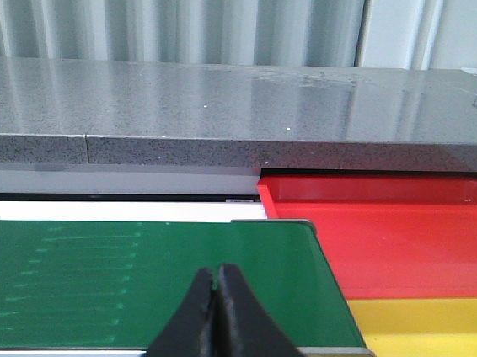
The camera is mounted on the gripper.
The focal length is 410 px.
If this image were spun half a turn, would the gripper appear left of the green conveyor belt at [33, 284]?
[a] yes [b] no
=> [a]
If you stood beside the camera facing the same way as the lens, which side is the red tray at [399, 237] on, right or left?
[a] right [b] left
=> [a]
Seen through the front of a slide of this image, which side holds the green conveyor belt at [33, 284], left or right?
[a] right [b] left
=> [b]
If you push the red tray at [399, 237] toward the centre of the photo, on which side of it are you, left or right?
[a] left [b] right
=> [b]
